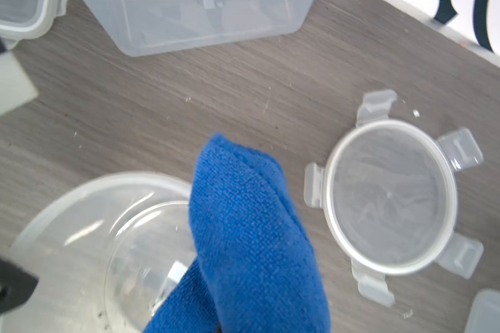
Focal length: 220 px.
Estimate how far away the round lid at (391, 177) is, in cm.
22.1
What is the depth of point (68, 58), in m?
0.224
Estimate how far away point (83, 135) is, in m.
0.218
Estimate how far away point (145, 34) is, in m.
0.200
